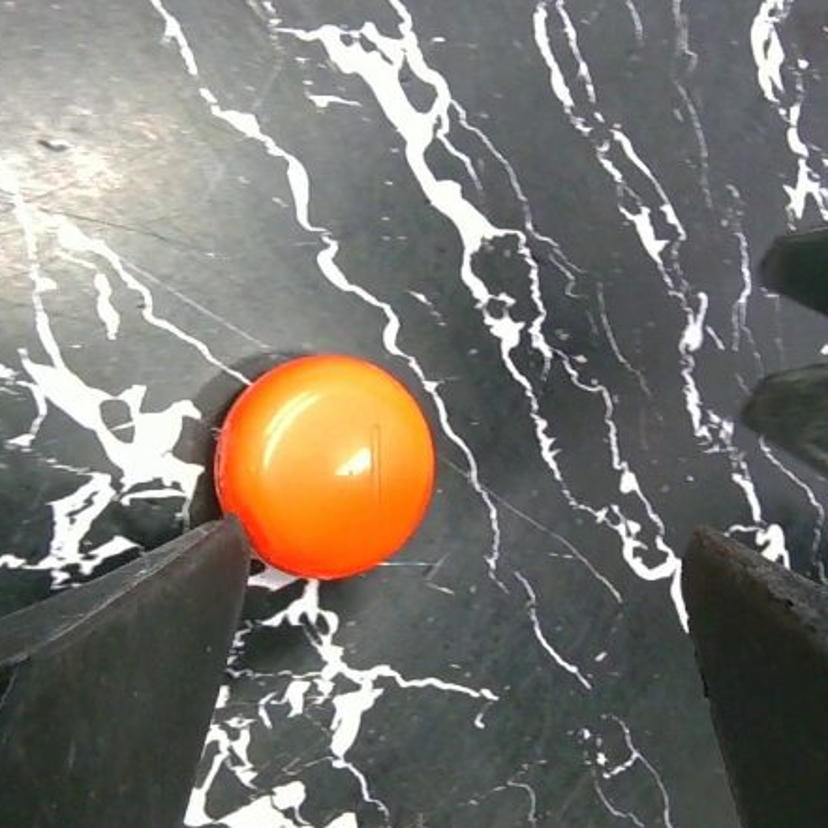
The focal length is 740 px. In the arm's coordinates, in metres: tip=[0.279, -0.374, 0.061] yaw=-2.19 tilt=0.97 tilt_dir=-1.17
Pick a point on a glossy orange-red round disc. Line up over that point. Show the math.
Glossy orange-red round disc: at (325, 462)
Spot straight below the gripper: (404, 527)
Error right in the picture ≈ -0.019 m
Error up in the picture ≈ 0.016 m
Picture right, in the arm's axes = (cos(yaw), sin(yaw)) = (cos(-2.19), sin(-2.19)) = (-0.580, -0.814)
Picture up, in the arm's axes = (-sin(yaw), cos(yaw)) = (0.814, -0.580)
Move = error right × picture right + error up × picture up = -0.019 × (-0.580, -0.814) + 0.016 × (0.814, -0.580) = (0.024, 0.006) m
Goal = tip + move = (0.279, -0.374) + (0.024, 0.006) = (0.303, -0.368) m
Distance to move = √(0.024² + 0.006²) = 0.025 m
Lined up before moving (within 0.02 m)? 0.025 ≥ 0.02, so no
